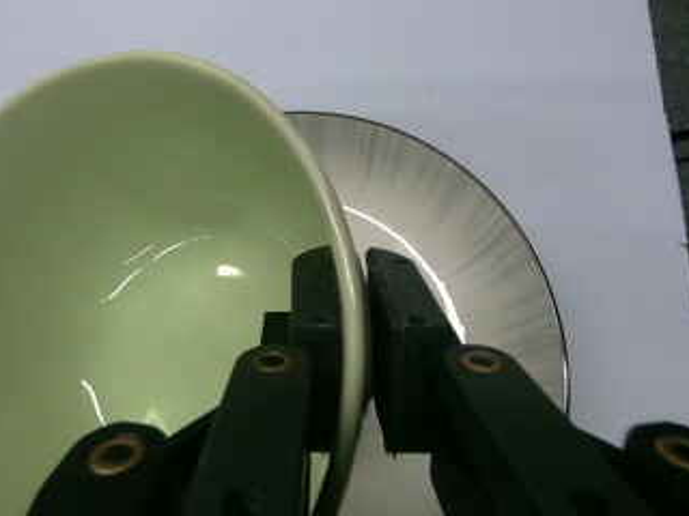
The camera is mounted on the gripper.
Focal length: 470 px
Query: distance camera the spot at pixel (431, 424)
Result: Maybe 77mm.
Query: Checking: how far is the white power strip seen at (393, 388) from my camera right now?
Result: I don't see any white power strip in this image.
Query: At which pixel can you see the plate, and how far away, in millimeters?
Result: (455, 235), 163mm
